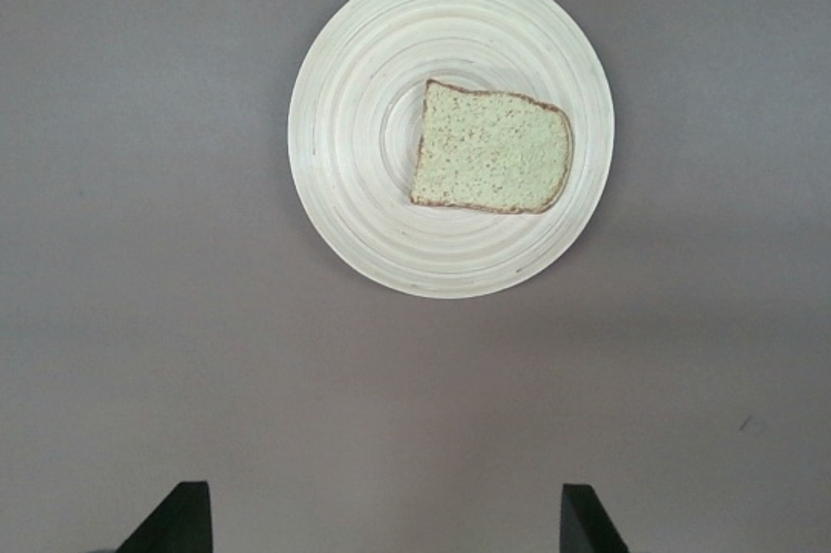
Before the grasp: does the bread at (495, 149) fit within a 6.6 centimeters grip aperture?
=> nope
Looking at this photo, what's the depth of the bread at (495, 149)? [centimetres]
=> 55.7 centimeters
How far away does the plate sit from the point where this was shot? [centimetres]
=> 54.4 centimeters
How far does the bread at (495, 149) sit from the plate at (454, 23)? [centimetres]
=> 12.0 centimeters
